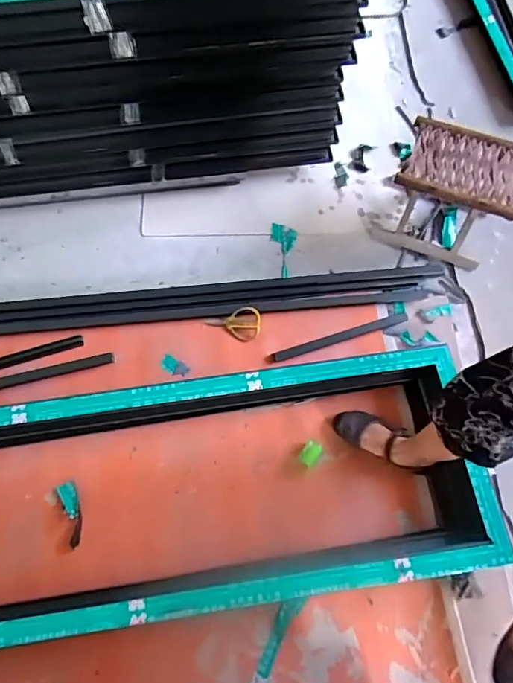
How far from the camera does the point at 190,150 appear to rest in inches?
52.94

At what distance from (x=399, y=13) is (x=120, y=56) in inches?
52.17

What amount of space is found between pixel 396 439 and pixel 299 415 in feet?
0.808

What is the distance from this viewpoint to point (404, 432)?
118.3cm

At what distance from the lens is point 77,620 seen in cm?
96.2

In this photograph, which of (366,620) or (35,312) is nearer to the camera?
(366,620)

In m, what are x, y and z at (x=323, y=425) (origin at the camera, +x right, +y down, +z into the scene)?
(0.174, 0.219, 1.231)

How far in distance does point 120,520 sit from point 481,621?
87.3cm

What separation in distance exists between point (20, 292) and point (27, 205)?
0.280m

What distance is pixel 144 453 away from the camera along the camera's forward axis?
119.2cm

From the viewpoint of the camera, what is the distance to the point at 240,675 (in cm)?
105.7

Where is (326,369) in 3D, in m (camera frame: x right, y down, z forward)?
(0.172, 0.067, 1.155)

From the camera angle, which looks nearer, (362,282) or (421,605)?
(421,605)

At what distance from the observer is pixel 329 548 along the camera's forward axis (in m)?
1.116

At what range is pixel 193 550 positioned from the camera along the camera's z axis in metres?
1.097

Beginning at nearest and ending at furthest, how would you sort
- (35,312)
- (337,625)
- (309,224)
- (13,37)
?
(13,37), (337,625), (35,312), (309,224)

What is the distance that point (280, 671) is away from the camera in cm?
106.3

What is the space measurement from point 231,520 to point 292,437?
0.249 m

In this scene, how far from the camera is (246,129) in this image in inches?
51.95

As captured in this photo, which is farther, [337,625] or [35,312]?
[35,312]

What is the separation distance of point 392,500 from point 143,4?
1277mm

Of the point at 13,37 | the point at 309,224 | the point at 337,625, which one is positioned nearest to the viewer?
the point at 13,37

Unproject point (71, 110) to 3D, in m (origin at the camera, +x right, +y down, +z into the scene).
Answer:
(-0.488, -0.611, 1.159)
